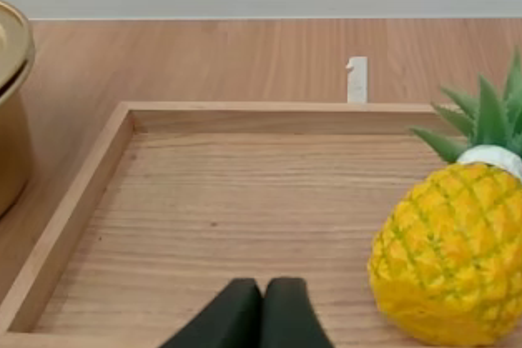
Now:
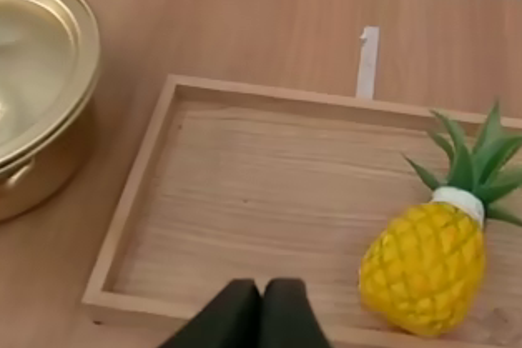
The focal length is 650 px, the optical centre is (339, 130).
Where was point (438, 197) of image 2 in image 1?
[463, 160]
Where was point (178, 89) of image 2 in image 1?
[131, 114]
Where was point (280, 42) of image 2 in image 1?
[254, 78]
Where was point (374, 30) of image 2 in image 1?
[362, 59]
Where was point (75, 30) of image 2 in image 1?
[3, 39]
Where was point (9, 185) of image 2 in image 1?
out of view
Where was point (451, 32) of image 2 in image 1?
[448, 53]
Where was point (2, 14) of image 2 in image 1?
out of view
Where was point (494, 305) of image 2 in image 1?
out of view
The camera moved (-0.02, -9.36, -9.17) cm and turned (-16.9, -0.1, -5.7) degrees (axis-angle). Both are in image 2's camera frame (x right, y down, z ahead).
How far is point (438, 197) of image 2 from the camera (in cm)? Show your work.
Match in image 1: (463, 160)
Lens distortion: small
Without the rotation = (463, 160) rotated by (16.9, 0.1, 5.7) degrees = (474, -22)
Shift in y = -22 - 197 = -219 px
Pixels from centre = -22 - 130 = -152 px
Depth = (focal length × move down - pixels from centre × move ahead) / shift = (650 × (-9.36) - (-152) × (-9.17)) / (-219) = (-6084 - 1393.84) / (-219) = -7477.84 / (-219) = 34.1 cm
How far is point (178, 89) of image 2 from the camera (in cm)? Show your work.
Match in image 1: (131, 114)
Lens distortion: small
Without the rotation = (131, 114) rotated by (16.9, 0.1, 5.7) degrees = (133, -107)
Shift in y = -107 - 89 = -196 px
Pixels from centre = -107 - 130 = -237 px
Depth = (focal length × move down - pixels from centre × move ahead) / shift = (650 × (-9.36) - (-237) × (-9.17)) / (-196) = (-6084 - 2173.29) / (-196) = -8257.29 / (-196) = 42.1 cm
